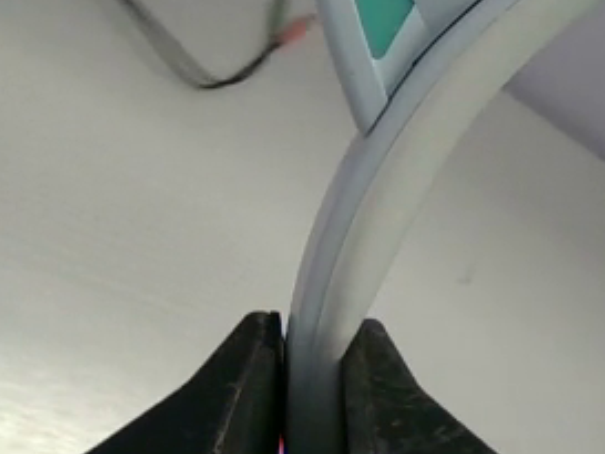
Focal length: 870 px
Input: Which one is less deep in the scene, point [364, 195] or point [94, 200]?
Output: point [364, 195]
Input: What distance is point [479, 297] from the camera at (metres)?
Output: 0.606 m
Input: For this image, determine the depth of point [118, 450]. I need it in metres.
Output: 0.089 m
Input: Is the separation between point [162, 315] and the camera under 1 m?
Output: yes
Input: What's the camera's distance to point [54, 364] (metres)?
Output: 0.412 m
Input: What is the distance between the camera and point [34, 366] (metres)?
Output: 0.406 m
